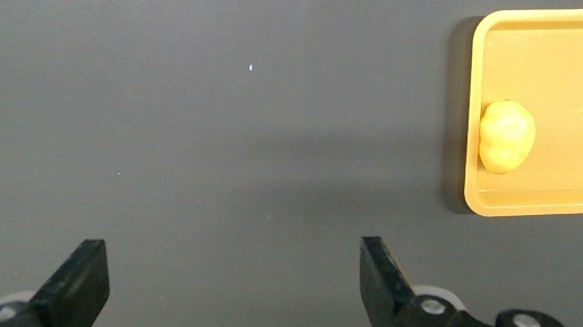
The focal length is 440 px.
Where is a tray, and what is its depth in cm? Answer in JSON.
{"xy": [573, 198], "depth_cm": 57.4}
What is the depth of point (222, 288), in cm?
59.5
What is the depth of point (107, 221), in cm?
57.4
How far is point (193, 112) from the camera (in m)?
0.56
